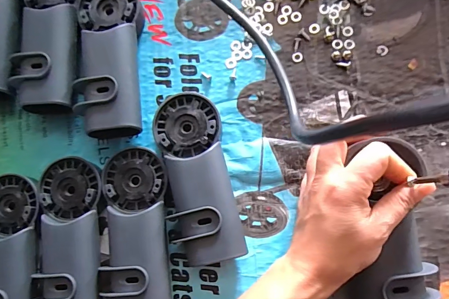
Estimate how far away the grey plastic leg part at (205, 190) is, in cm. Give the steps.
Edge pixels: (178, 94), (214, 265)
True span ≈ 16.6 cm
Span in the image = √((214 - 178)² + (265 - 94)²) = 175 px
Focal length ≈ 330 px
Depth = focal length · true span / span in the image = 330 · 16.6 / 175 = 31.3 cm
